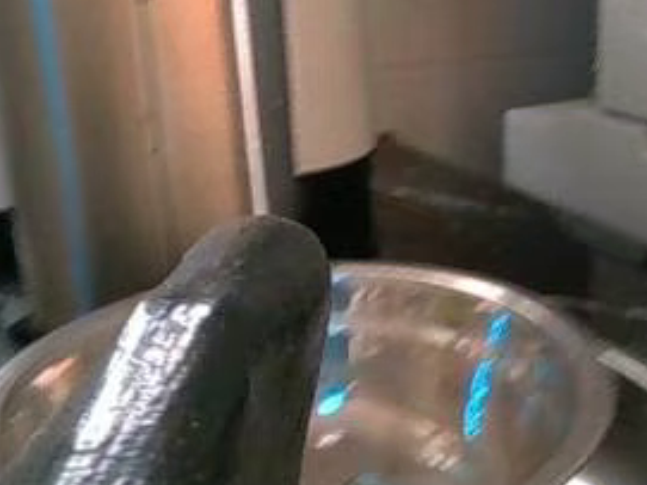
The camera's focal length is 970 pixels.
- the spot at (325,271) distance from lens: 9.4 cm
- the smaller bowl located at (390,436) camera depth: 24.8 cm
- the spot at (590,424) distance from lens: 20.2 cm
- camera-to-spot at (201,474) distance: 6.2 cm
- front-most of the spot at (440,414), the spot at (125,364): the spot at (125,364)
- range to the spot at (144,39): 33.7 cm
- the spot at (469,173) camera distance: 54.3 cm
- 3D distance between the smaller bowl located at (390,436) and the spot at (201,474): 19.1 cm
